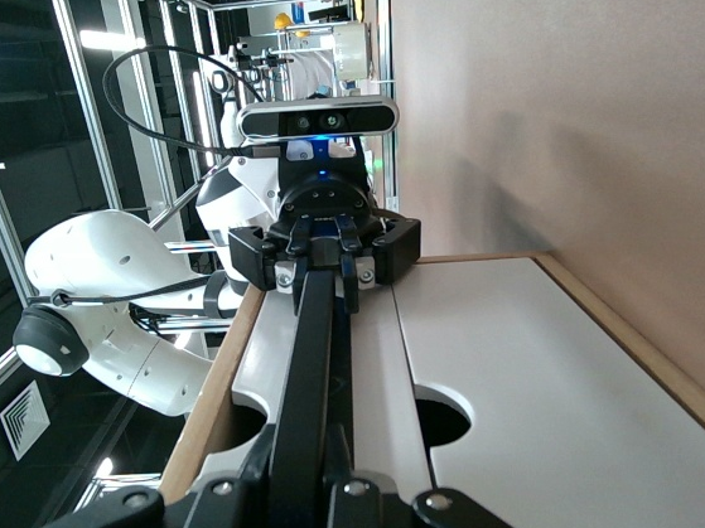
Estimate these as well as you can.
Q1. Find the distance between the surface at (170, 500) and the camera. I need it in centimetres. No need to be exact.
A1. 15 centimetres

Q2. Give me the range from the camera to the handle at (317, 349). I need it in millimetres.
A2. 178 millimetres

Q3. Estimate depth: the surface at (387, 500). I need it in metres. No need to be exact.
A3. 0.12 metres

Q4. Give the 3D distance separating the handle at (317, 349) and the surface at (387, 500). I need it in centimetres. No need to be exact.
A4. 7 centimetres

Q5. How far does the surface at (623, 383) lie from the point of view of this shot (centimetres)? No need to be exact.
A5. 20 centimetres

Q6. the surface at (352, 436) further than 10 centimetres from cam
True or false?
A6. True

